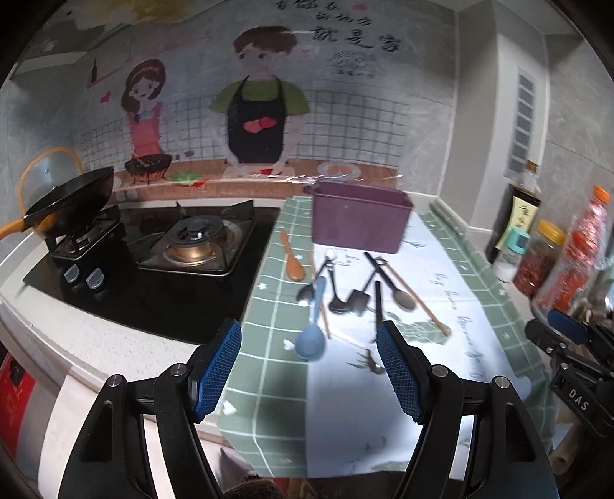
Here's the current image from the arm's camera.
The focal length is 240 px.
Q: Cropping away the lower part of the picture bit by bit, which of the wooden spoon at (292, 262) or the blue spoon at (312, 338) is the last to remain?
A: the wooden spoon
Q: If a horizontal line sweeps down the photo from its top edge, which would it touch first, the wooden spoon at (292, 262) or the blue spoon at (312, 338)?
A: the wooden spoon
